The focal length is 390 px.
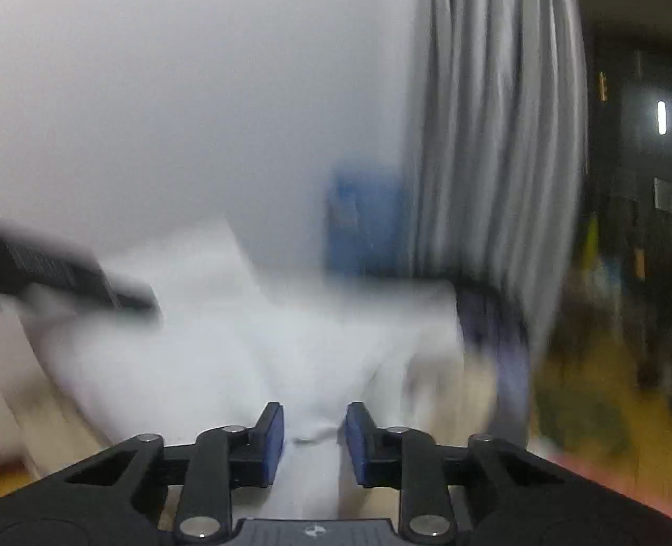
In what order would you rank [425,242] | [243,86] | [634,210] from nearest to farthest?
[243,86]
[425,242]
[634,210]

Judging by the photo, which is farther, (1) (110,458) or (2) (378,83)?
(2) (378,83)

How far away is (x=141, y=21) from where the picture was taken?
2.377 feet

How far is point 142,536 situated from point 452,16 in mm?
1390

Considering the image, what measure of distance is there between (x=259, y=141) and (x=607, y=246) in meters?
2.320

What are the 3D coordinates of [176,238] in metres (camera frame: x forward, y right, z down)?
(0.964, -0.412, -0.096)

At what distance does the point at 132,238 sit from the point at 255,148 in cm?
42.5

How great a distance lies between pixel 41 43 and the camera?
572 mm

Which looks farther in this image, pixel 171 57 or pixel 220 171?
pixel 220 171

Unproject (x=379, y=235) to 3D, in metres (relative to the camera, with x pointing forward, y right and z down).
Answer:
(1.240, 0.138, -0.120)

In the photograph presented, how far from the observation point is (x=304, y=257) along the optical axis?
4.273ft

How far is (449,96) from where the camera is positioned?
43.66 inches

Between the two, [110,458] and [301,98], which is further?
[301,98]

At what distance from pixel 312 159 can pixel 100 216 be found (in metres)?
0.672

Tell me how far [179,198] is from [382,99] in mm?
837

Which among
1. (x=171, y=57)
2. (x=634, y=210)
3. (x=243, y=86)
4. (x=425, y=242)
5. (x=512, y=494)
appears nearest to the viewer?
(x=512, y=494)

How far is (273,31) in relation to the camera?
99.1cm

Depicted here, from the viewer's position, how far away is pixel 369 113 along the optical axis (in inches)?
52.54

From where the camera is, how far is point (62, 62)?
0.625 metres

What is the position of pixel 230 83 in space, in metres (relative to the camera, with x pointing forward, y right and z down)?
(0.953, -0.275, -0.520)

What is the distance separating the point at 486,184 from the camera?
3.537 ft

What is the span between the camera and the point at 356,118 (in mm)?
1299

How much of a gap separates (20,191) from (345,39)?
1.071 meters
